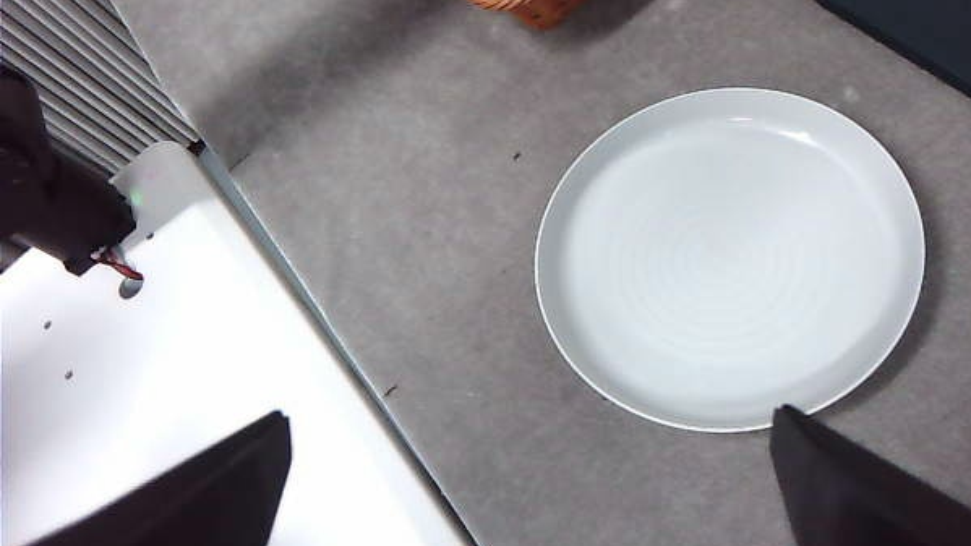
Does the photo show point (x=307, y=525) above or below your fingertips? below
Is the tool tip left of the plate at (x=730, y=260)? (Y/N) Y
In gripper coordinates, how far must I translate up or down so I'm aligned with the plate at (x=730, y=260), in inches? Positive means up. -2.6
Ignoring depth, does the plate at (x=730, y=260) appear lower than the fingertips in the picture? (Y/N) N
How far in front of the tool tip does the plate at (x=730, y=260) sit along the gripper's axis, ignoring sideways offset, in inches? 9.6
